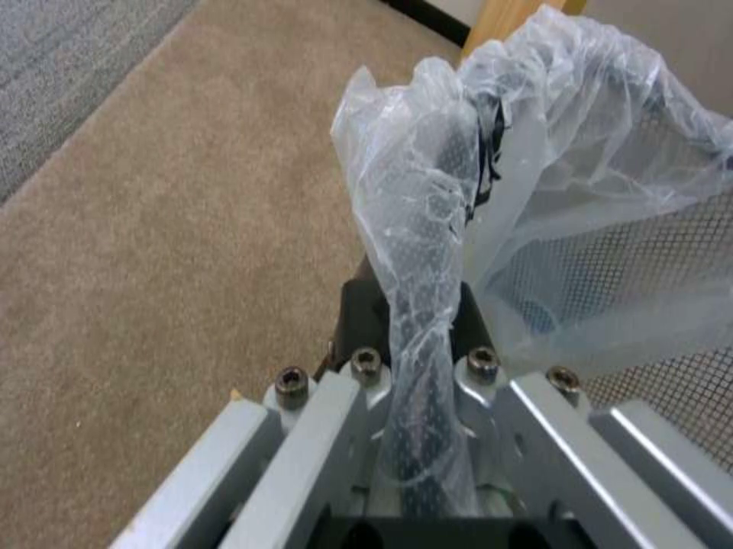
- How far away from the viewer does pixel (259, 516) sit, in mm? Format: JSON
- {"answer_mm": 61}
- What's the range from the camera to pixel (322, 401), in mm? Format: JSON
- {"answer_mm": 82}
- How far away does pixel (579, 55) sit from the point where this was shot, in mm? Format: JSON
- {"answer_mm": 131}
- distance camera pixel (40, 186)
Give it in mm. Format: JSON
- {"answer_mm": 415}
